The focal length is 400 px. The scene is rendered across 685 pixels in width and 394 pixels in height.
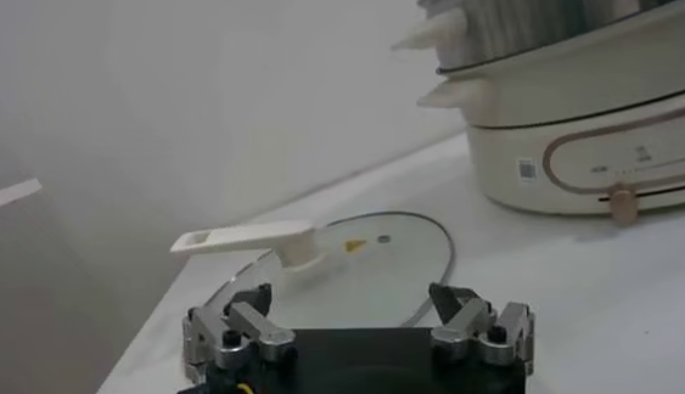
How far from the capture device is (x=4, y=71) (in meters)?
0.68

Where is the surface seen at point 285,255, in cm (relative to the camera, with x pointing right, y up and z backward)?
(-5.8, -5.9, -40.2)

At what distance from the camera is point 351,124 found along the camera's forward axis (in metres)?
0.74

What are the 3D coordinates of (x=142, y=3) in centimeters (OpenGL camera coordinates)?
(-33.6, 32.6, -66.1)

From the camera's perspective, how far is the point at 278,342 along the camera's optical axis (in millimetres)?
156

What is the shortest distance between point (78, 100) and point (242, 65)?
0.31 metres

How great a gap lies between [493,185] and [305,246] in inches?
7.64

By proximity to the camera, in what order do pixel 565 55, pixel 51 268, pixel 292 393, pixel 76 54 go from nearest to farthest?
pixel 292 393 → pixel 565 55 → pixel 76 54 → pixel 51 268

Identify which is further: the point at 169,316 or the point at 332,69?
the point at 332,69

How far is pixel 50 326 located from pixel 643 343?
102.7 centimetres

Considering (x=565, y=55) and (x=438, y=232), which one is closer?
(x=565, y=55)

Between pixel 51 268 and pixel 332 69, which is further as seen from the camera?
pixel 51 268

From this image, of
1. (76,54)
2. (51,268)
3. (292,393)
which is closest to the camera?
(292,393)

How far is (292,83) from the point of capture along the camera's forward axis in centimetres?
71.5

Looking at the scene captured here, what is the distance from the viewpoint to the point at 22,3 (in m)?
0.65

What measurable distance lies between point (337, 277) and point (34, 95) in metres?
0.67

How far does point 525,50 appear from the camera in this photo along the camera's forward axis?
0.975ft

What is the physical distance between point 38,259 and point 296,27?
0.69 meters

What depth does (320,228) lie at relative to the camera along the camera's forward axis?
57.9 centimetres

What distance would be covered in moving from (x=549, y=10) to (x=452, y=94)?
3.90 inches

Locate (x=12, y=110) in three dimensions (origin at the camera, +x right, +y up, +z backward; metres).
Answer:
(-0.598, 0.157, -0.700)

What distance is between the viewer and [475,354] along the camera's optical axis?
159mm

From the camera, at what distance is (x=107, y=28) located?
669 mm
